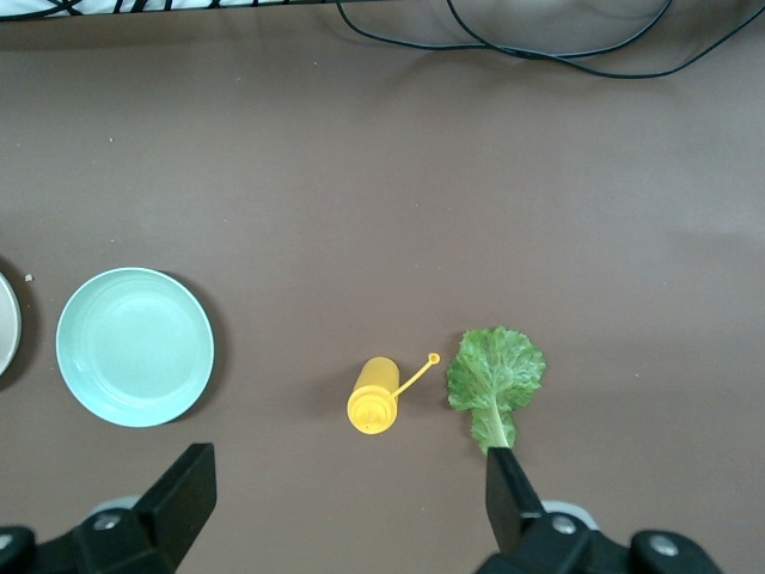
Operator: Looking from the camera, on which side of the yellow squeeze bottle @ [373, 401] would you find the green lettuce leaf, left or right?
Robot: right
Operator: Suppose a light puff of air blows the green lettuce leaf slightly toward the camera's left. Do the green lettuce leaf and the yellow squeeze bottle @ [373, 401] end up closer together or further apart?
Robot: closer together
